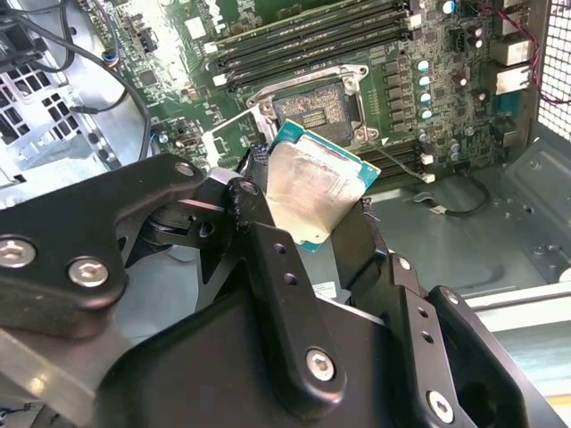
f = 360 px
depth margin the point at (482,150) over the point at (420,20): 8 centimetres
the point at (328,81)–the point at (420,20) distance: 8 centimetres
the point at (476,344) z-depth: 10 centimetres
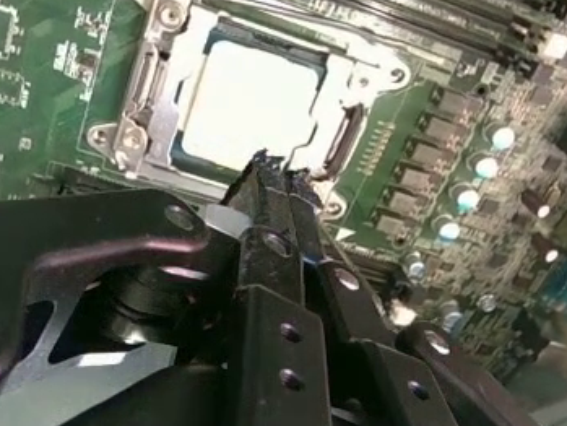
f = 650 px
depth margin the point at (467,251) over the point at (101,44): 5 centimetres
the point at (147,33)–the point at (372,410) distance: 16 centimetres
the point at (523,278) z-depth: 28 centimetres
